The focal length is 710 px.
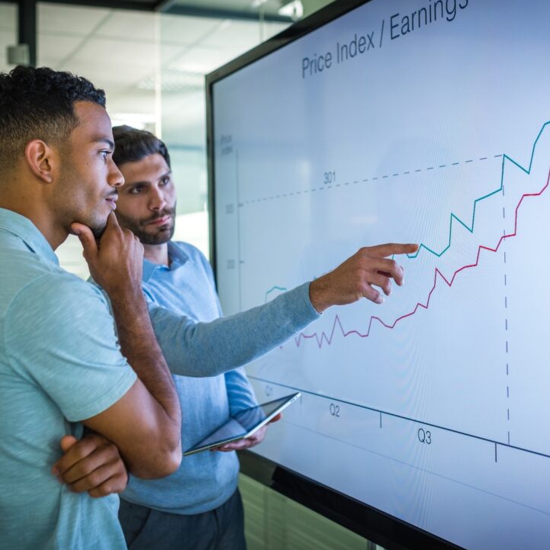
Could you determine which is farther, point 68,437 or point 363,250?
point 363,250

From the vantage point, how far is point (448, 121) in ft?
4.51

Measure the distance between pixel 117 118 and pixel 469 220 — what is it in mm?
2201

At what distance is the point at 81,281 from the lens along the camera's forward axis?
1069 mm

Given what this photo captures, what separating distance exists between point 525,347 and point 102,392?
0.71m

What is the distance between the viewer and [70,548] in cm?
106

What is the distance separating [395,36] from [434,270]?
51cm

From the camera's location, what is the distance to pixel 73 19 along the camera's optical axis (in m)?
3.26

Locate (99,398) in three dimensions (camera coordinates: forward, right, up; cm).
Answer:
(102, -25, -18)

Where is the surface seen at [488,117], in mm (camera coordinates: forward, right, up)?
(1288, 386, 284)

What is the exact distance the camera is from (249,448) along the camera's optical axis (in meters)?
2.12

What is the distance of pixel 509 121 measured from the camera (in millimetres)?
1247

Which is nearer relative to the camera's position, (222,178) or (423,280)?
(423,280)

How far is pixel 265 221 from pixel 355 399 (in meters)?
0.62

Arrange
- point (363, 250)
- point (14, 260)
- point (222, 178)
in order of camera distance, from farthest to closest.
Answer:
point (222, 178)
point (363, 250)
point (14, 260)

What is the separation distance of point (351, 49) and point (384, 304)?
60 cm

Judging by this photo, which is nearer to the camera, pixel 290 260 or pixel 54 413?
pixel 54 413

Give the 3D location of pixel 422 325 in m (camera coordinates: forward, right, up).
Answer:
(1.45, 0.30, -0.10)

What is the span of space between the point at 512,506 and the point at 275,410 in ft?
1.83

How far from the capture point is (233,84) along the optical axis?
2.18 meters

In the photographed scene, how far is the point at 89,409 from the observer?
102cm

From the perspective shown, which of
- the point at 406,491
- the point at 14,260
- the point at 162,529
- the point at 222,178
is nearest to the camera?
the point at 14,260

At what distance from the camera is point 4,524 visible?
1.08 m
